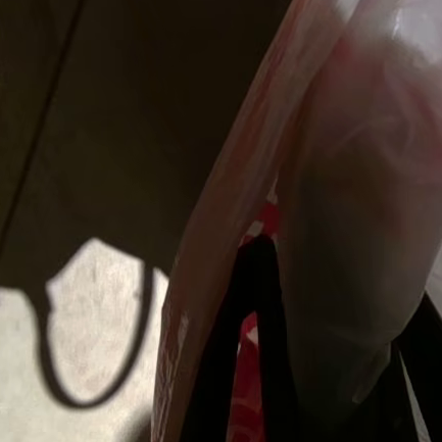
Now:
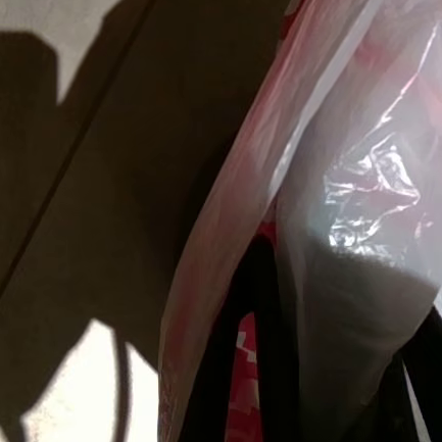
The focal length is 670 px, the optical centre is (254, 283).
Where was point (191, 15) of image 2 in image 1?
out of view
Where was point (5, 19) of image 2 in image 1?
out of view
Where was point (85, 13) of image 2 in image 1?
out of view
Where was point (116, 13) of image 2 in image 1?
out of view
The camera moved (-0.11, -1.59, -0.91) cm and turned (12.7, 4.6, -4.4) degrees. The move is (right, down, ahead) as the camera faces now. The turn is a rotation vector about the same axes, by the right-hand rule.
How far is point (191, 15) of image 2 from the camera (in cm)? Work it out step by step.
Match in image 1: out of view, so can't triangulate
Depth ≈ 38.0 cm
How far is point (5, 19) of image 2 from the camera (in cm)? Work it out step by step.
Match in image 1: out of view, so can't triangulate
Depth ≈ 35.3 cm
